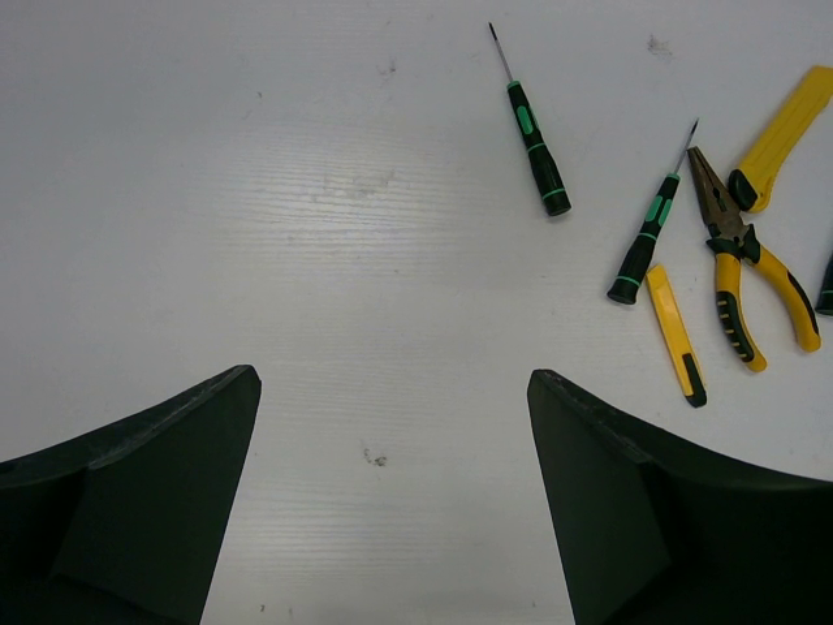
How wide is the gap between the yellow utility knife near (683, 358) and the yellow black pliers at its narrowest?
0.023 m.
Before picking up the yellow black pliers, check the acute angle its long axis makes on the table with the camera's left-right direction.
70°.
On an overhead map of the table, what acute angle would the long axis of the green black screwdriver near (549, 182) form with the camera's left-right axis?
71°.
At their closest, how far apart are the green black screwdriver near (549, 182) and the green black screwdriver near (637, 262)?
0.049 m.
